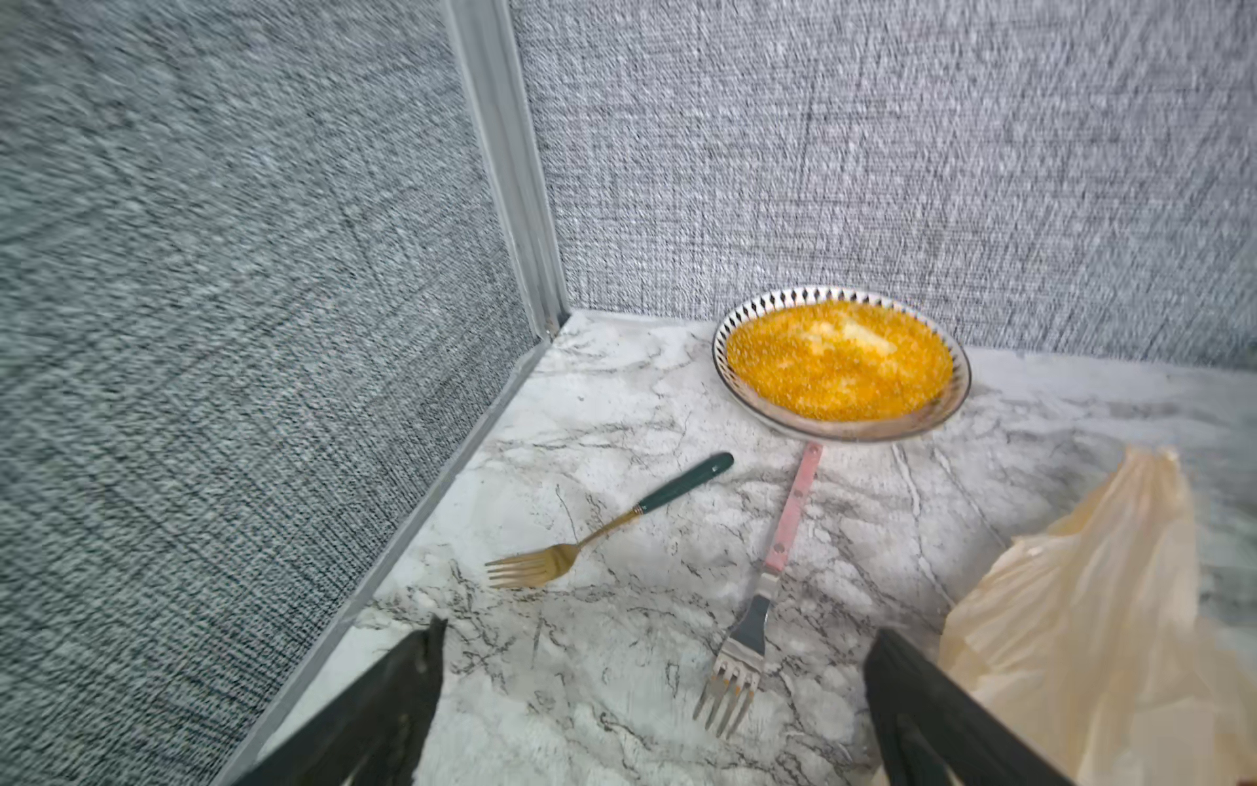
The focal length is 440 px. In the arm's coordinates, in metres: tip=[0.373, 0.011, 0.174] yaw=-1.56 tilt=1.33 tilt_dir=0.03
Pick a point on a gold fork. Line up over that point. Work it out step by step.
Gold fork: at (613, 521)
Where the gripper would land: below the image
Error right in the image ≈ -0.029 m
Error up in the image ≈ 0.142 m
Image right, in the arm's axes = (cos(yaw), sin(yaw)) = (cos(-1.56), sin(-1.56)) = (0.011, -1.000)
Image up, in the arm's axes = (-sin(yaw), cos(yaw)) = (1.000, 0.011)
Move = error right × image right + error up × image up = -0.029 × (0.011, -1.000) + 0.142 × (1.000, 0.011) = (0.142, 0.031) m
Goal = tip + move = (0.373, 0.011) + (0.142, 0.031) = (0.515, 0.042) m
Length of the move = √(0.142² + 0.031²) = 0.145 m
Lined up already (within 0.02 m)? 0.145 ≥ 0.02, so no
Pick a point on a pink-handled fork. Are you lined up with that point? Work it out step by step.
Pink-handled fork: at (761, 585)
Where the gripper would land: below the image
Error right in the image ≈ 0.064 m
Error up in the image ≈ 0.096 m
Image right, in the arm's axes = (cos(yaw), sin(yaw)) = (cos(-1.56), sin(-1.56)) = (0.011, -1.000)
Image up, in the arm's axes = (-sin(yaw), cos(yaw)) = (1.000, 0.011)
Move = error right × image right + error up × image up = 0.064 × (0.011, -1.000) + 0.096 × (1.000, 0.011) = (0.097, -0.063) m
Goal = tip + move = (0.373, 0.011) + (0.097, -0.063) = (0.470, -0.052) m
Length of the move = √(0.097² + (-0.063)²) = 0.116 m
Lined up (within 0.02 m)? 0.116 ≥ 0.02, so no
